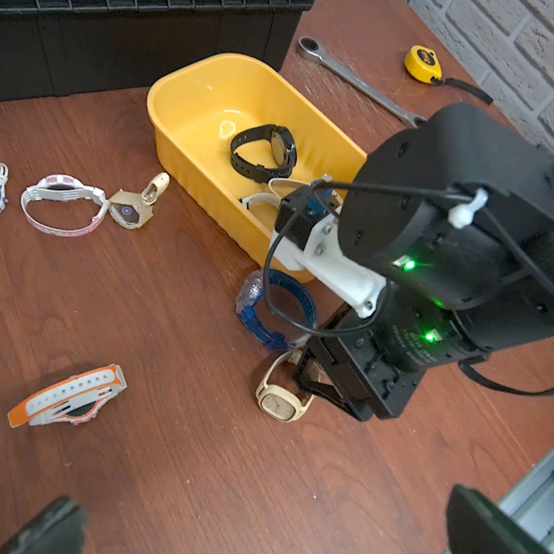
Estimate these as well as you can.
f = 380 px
Query: If the robot shifts sideways to the camera's left, does it go away from or toward the storage box seen at (32, 14)? Return JSON.
Result: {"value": "toward"}
Query: Suppose the storage box seen at (32, 14) gets nudged to the left in the picture; would it end up more centred? Return JSON.
Result: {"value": "no"}
